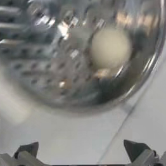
**Depth reading at the surface at (44, 48)?**
About 13.1 inches

**Work out how far the surface at (61, 92) is from the camera's viewpoint.**
About 13.6 inches

**What's the camera's distance to the steamer at (27, 47)?**
About 12.6 inches

